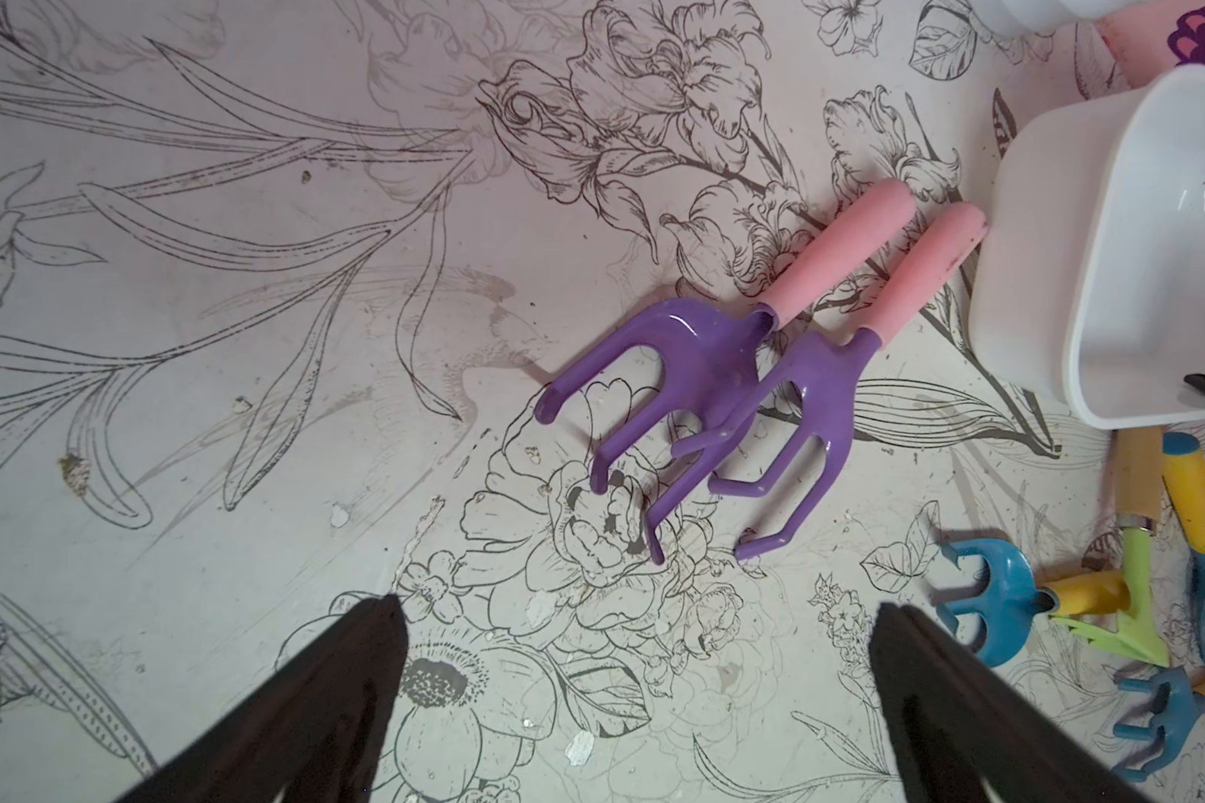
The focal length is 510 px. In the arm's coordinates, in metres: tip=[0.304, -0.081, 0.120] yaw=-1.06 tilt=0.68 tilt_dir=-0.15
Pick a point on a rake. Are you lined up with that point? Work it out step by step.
Rake: at (1129, 605)
Going straight down, the gripper lands at: (511, 497)
Offset right in the image ≈ 0.380 m
Offset up in the image ≈ -0.094 m
Image right, in the arm's axes = (cos(yaw), sin(yaw)) = (cos(-1.06), sin(-1.06)) = (0.489, -0.872)
Image up, in the arm's axes = (-sin(yaw), cos(yaw)) = (0.872, 0.489)
Move = offset right × image right + offset up × image up = 0.380 × (0.489, -0.872) + (-0.094) × (0.872, 0.489) = (0.104, -0.377) m
Goal = tip + move = (0.304, -0.081) + (0.104, -0.377) = (0.408, -0.458) m
Distance to move = √(0.104² + (-0.377)²) = 0.391 m
Lined up (within 0.02 m)? 0.391 ≥ 0.02, so no
